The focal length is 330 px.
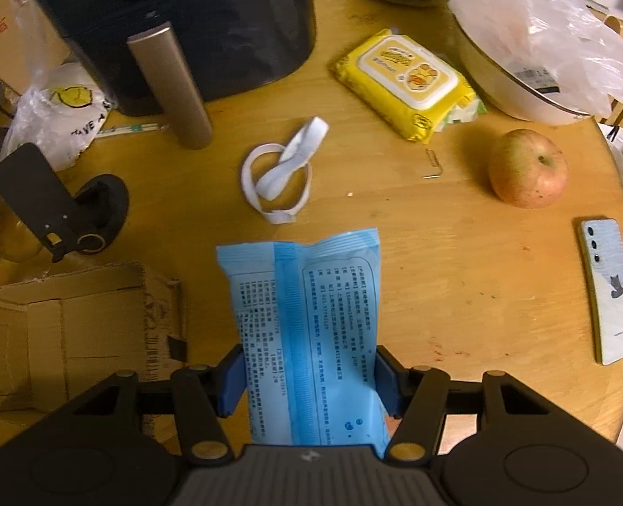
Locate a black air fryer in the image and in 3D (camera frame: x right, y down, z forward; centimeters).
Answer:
(200, 19), at (-8.8, -19.1, 21.5)

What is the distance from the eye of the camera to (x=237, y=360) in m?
0.118

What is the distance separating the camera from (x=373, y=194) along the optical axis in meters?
0.299

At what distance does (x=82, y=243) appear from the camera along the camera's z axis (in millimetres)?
262

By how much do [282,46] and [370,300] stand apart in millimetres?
273

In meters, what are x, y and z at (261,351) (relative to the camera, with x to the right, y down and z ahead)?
(-0.020, 0.039, 0.128)

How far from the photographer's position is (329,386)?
0.409ft

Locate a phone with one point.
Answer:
(609,289)

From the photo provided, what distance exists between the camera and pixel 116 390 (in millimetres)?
74

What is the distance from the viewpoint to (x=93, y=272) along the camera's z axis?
0.732 feet

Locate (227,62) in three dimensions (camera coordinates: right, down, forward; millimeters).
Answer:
(-78, -181, 276)

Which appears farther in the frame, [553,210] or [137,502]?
[553,210]

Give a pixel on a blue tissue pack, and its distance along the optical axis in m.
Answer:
[306, 329], 0.130 m

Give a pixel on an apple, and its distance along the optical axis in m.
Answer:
(527,168), 0.231 m

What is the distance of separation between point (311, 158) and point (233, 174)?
0.249ft

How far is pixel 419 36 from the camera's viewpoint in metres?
0.353

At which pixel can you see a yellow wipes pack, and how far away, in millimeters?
(399, 83), 281 millimeters

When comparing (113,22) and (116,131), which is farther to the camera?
(116,131)

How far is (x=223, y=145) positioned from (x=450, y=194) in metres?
0.227

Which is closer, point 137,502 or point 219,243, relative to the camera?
point 137,502

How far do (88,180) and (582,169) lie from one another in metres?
0.583

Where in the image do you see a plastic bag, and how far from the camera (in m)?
(536, 33), 0.172 m

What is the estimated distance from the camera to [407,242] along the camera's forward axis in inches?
11.27
